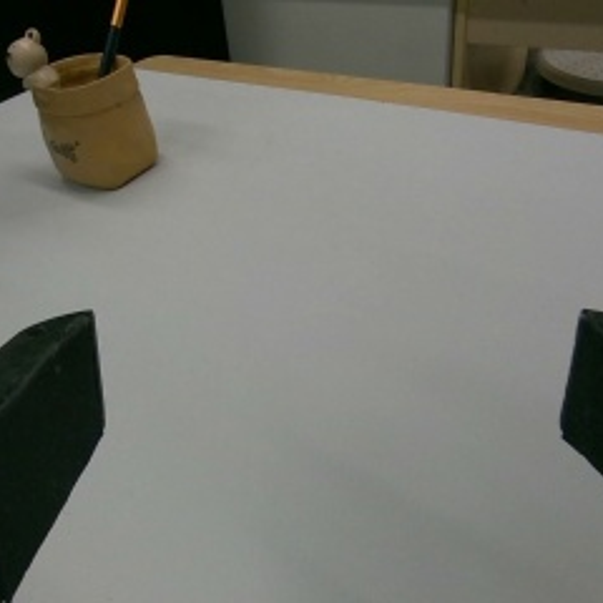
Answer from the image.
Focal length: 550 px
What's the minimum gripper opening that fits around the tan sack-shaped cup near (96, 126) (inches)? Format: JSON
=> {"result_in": 3.0}
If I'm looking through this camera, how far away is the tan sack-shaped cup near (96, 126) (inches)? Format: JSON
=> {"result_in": 14.6}
